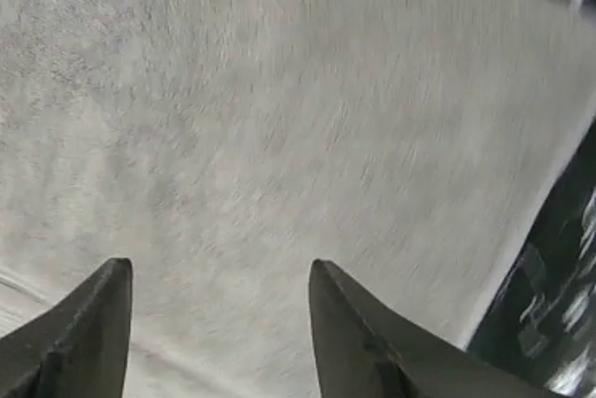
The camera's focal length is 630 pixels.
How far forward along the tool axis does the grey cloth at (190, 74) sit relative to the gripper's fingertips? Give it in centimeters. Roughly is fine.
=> About 16 cm
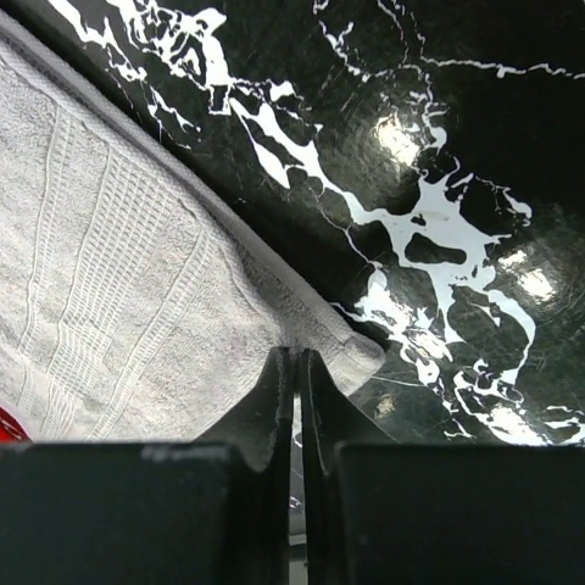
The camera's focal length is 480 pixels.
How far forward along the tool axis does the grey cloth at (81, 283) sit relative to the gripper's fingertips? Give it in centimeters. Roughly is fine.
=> About 6 cm
